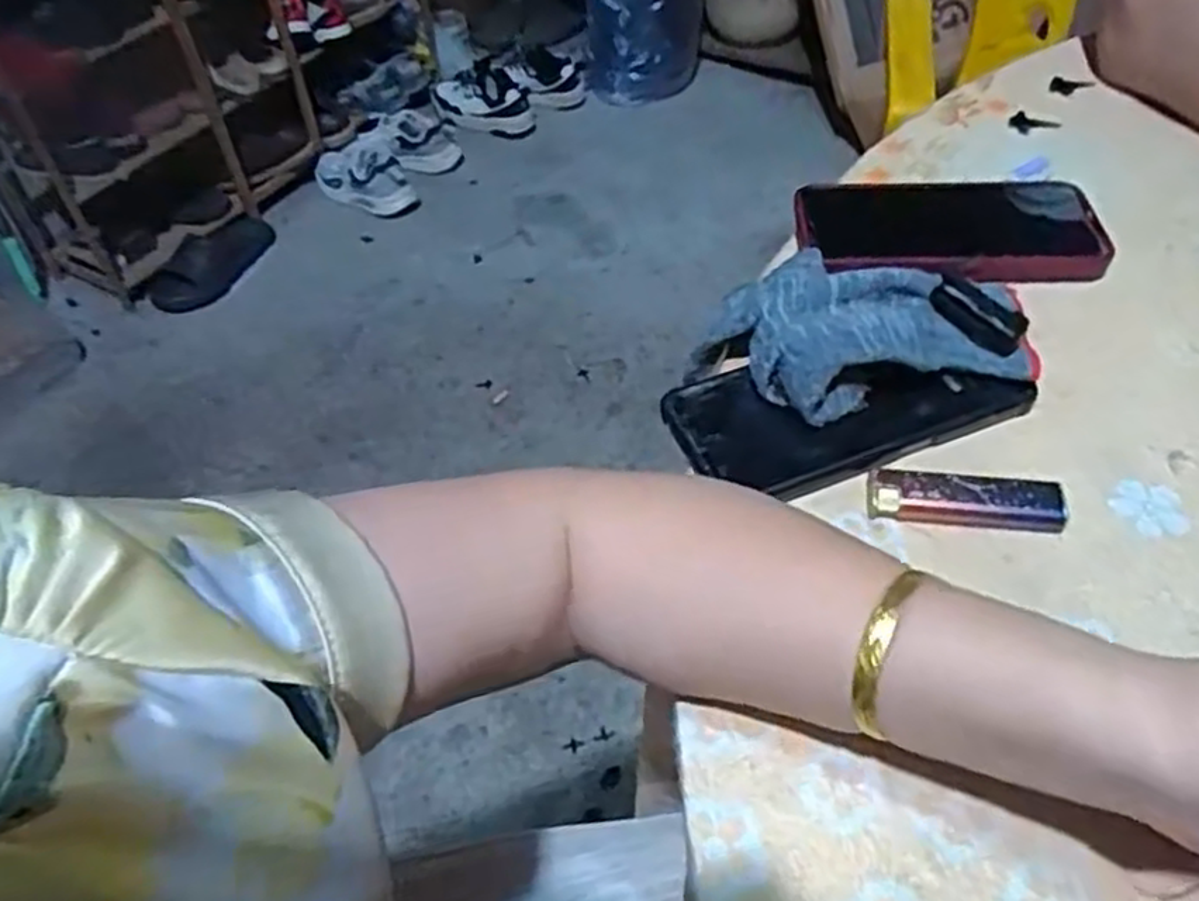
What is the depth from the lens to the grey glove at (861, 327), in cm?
42.9
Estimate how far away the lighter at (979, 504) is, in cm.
38.3
